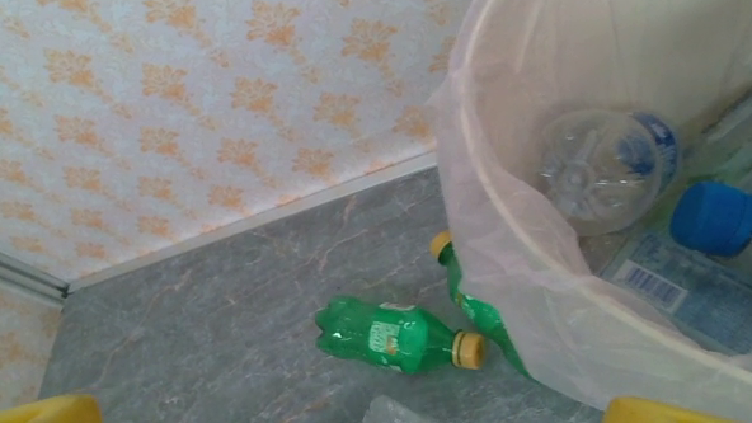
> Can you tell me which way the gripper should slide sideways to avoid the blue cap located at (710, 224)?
left
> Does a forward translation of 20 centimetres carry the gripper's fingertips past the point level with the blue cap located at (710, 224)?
yes
